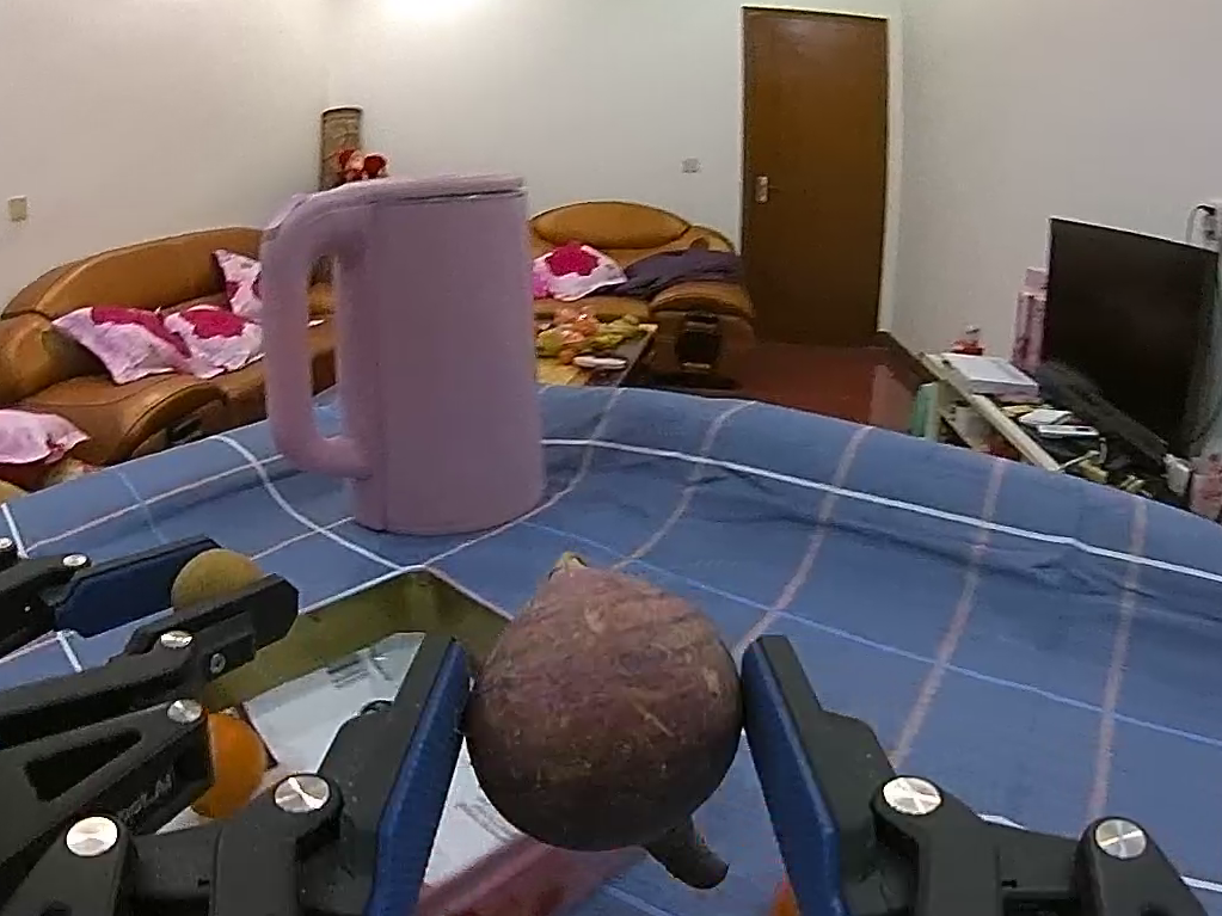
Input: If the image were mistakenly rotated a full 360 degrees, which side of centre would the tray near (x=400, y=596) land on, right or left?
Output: left
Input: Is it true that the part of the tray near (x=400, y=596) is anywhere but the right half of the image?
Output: yes
